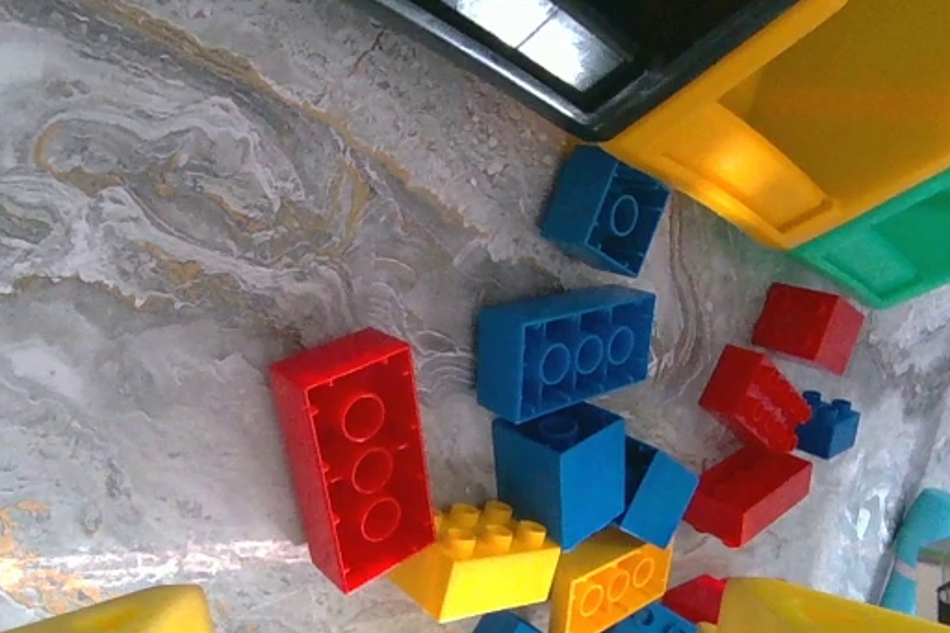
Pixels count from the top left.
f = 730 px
the red lego seen at (344, 394) broader than 2 inches
Answer: No
Find which of the yellow brick seen at (488, 561) and the red lego seen at (344, 394) lies farther from the camera.
Answer: The yellow brick
